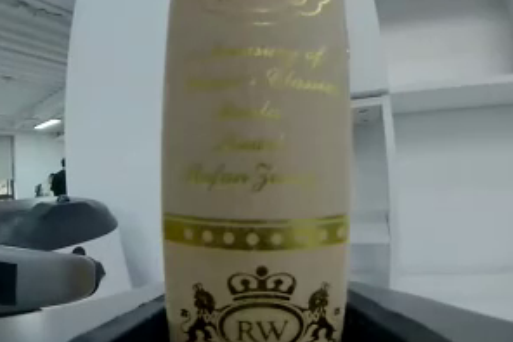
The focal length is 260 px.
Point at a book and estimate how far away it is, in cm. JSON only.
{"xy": [260, 113], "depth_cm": 5.7}
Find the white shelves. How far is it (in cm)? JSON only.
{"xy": [500, 87], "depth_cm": 36.8}
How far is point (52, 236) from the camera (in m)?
0.599
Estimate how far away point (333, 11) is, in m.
0.066
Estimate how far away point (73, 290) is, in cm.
10.8
